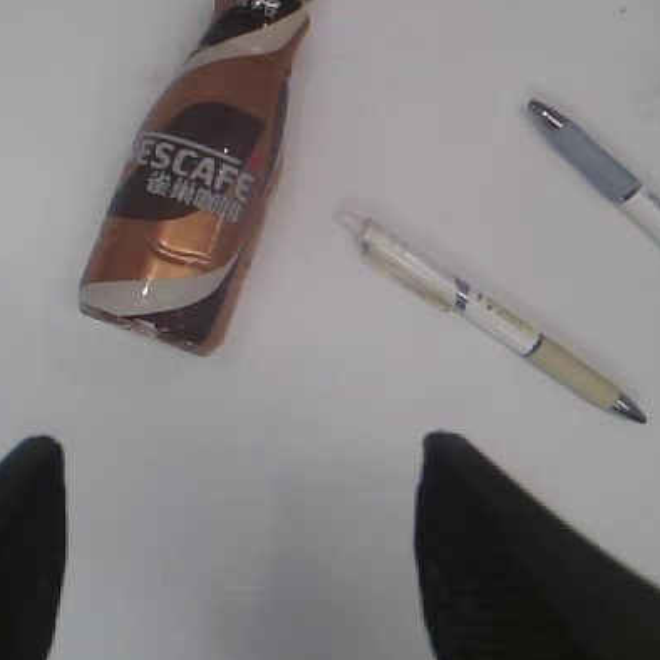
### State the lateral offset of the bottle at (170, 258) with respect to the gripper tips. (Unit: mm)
23 to the left

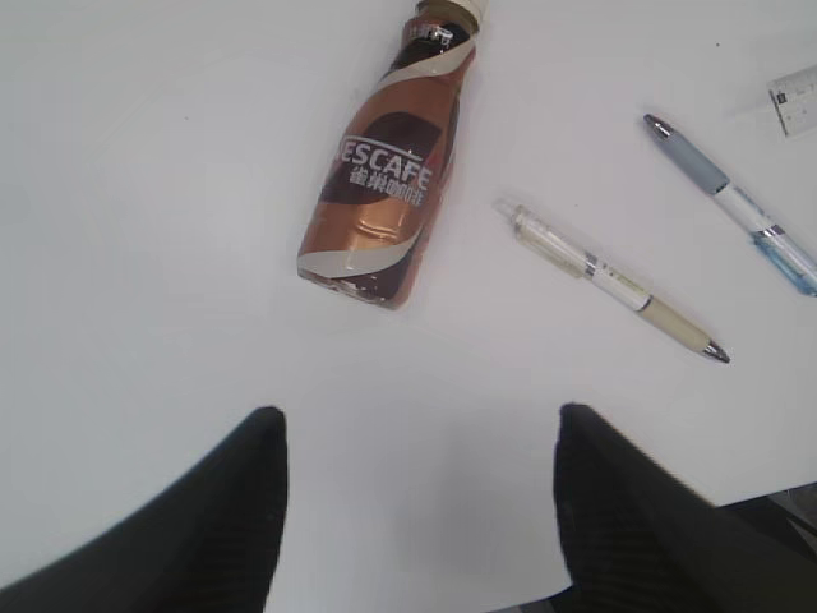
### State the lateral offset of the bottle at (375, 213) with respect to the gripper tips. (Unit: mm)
19 to the left

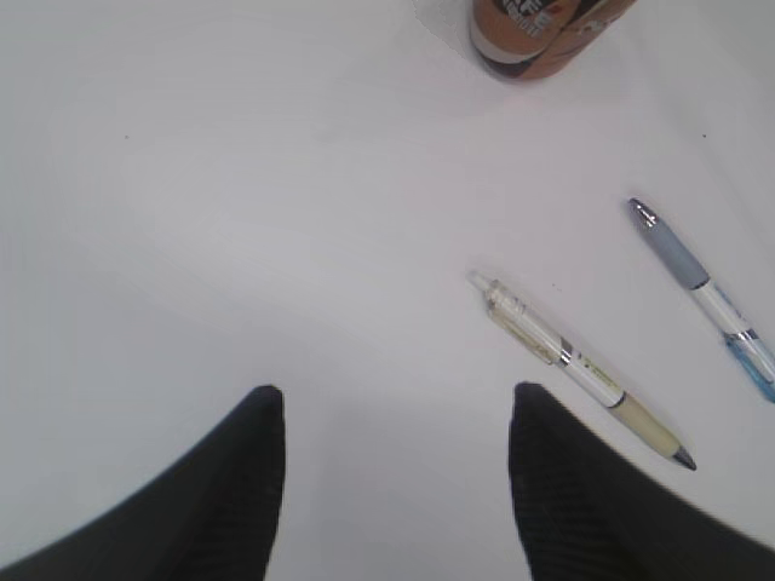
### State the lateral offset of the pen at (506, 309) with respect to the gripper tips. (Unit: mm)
53 to the right

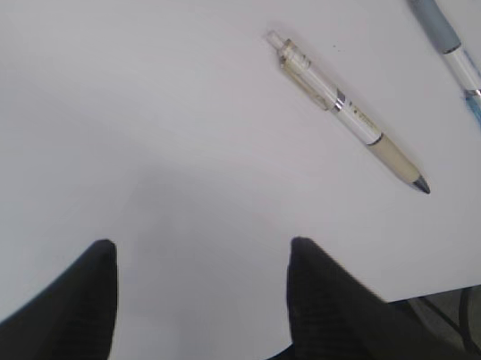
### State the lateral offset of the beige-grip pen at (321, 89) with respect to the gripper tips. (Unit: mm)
73 to the right

